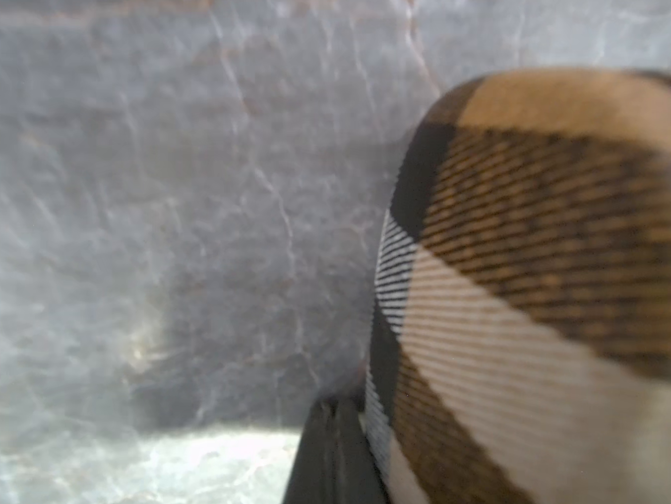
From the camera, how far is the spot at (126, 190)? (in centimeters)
6.6 centimeters
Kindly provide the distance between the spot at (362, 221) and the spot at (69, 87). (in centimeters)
6.3 centimeters
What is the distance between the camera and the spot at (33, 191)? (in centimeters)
6.2 centimeters
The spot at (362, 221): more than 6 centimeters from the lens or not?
yes
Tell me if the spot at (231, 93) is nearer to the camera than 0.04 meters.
no
